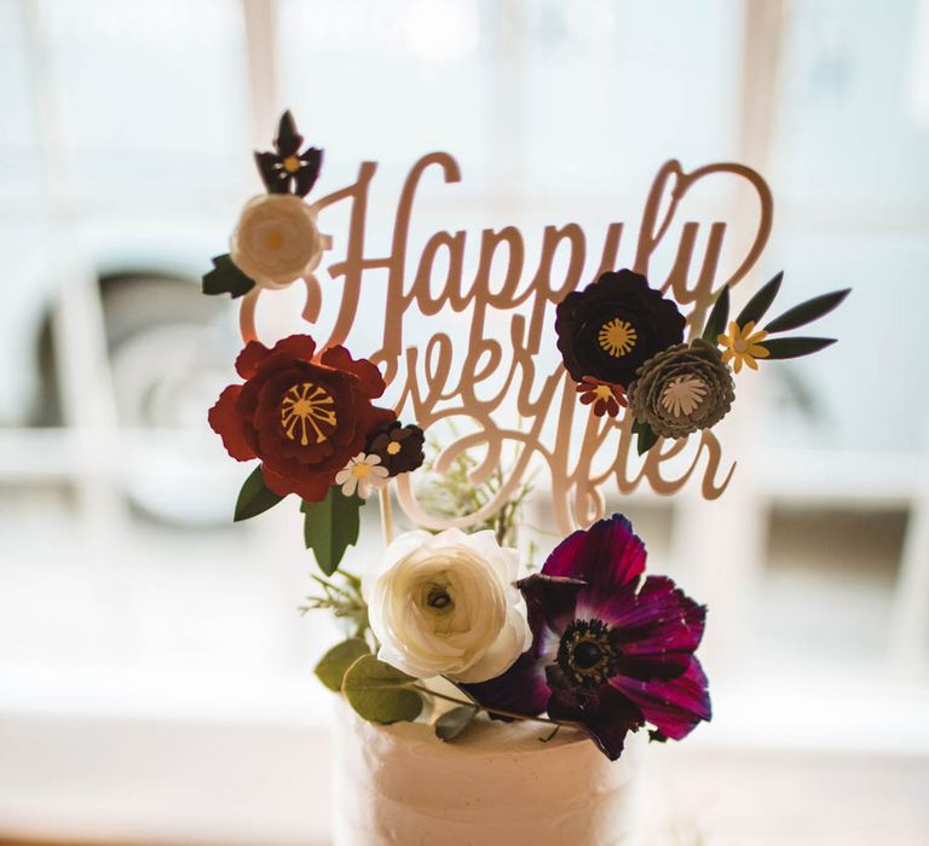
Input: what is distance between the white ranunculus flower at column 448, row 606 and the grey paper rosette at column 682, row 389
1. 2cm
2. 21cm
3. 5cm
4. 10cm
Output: 4
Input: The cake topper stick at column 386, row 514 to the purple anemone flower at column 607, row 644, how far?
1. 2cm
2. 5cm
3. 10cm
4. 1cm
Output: 3
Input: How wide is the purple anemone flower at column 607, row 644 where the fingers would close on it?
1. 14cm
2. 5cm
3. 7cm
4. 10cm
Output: 3
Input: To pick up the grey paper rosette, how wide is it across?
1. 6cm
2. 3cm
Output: 2
